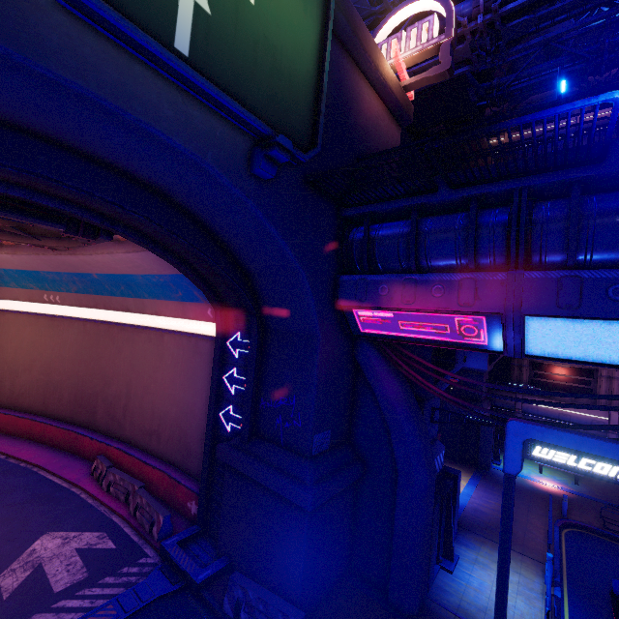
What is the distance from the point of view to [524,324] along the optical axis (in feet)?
23.5

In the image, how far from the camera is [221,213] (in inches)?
322

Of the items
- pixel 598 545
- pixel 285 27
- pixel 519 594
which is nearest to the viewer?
pixel 285 27

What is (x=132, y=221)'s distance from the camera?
9.10 m

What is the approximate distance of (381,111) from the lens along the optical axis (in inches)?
480

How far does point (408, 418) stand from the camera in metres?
10.2

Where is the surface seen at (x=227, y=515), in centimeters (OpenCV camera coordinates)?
(-292, 738, 1106)

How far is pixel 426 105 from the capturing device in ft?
64.5

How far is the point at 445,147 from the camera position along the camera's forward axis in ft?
78.3

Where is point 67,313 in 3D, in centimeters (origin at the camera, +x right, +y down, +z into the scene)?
(-1563, 28, 1997)

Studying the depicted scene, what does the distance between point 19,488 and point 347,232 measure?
61.3 ft

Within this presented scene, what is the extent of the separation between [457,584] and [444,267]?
36.7 ft

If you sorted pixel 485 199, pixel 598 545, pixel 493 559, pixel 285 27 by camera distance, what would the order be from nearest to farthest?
pixel 285 27
pixel 485 199
pixel 493 559
pixel 598 545

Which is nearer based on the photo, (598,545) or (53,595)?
(53,595)

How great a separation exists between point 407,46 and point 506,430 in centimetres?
1502

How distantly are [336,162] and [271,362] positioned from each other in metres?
7.05

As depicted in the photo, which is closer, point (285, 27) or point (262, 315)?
point (285, 27)

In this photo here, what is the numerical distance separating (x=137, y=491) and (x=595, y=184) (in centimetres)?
1843

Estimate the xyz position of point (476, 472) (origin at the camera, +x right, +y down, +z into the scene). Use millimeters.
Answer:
(10764, 10515, 19969)

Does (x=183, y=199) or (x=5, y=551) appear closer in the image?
(x=183, y=199)

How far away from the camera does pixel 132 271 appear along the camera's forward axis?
14.5 m

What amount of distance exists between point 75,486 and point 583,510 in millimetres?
26126

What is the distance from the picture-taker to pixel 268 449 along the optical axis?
1049 centimetres
